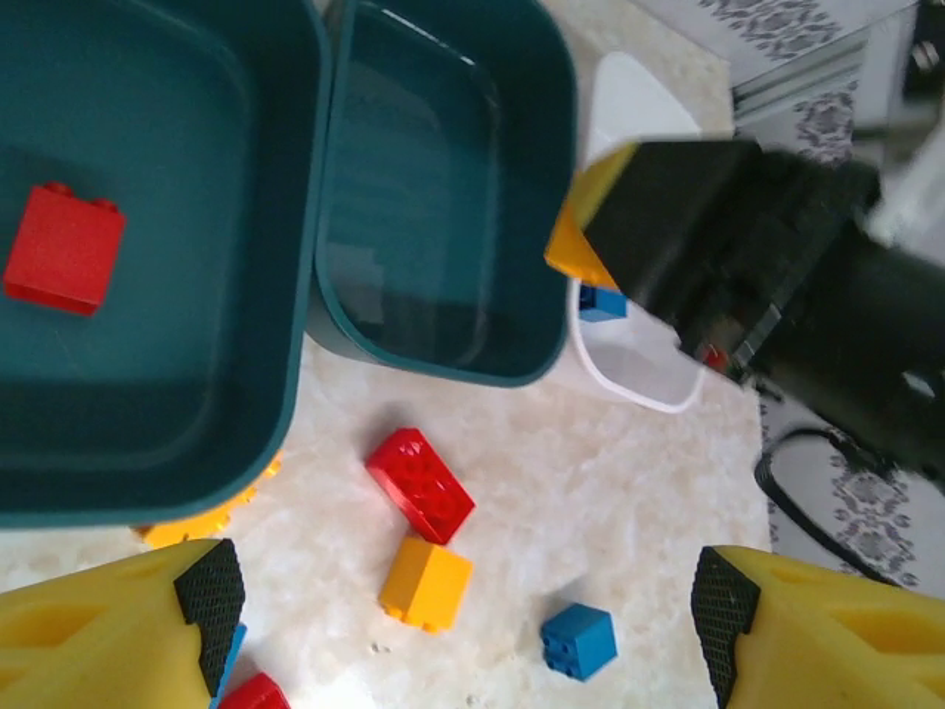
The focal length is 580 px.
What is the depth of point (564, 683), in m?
0.412
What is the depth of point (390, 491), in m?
0.322
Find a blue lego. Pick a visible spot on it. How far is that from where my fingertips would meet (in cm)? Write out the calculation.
Where the fingertips would meet: at (467, 571), depth ≈ 9.4 cm
Blue lego: at (579, 638), depth ≈ 38.1 cm
Forward = object depth − fingertip depth = 38.1 − 9.4 = 28.7 cm
Right of the fingertips ≈ 7.6 cm
Down from the fingertips ≈ 15.0 cm
Distance = √(forward² + right² + down²) = √(28.7² + 7.6² + 15.0²) = 33.3 cm
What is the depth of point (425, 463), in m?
0.328
